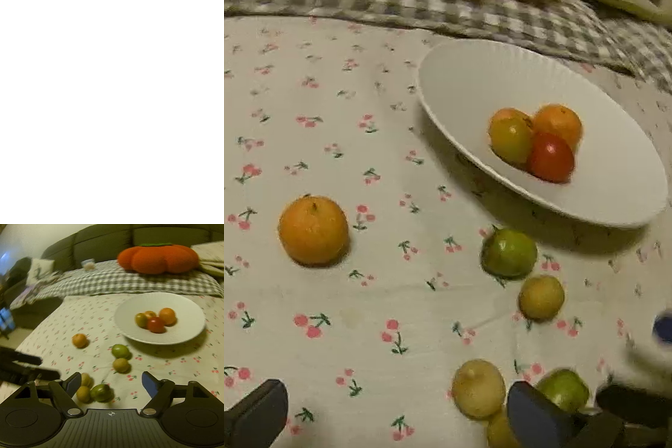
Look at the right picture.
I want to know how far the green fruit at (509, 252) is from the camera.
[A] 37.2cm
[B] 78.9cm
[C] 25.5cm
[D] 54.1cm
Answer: C
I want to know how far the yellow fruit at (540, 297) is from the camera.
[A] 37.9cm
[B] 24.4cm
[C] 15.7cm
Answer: B
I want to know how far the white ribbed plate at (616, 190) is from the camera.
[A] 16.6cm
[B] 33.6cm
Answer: B
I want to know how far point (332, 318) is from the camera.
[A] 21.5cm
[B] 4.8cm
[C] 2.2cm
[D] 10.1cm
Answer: A
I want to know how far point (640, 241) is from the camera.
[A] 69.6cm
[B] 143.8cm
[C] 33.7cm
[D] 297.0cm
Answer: C
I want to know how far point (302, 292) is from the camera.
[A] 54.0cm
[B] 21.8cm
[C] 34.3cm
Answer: B
